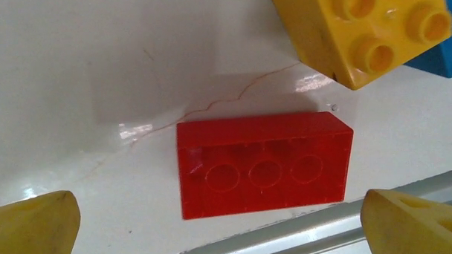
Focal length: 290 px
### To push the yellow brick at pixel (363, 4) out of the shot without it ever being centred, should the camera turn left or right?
left

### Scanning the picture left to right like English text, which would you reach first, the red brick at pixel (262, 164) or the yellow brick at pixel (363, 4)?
the red brick

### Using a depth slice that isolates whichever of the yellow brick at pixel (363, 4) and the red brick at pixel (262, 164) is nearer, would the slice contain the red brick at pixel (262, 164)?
no

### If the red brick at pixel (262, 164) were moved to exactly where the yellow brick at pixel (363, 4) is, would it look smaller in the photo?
no

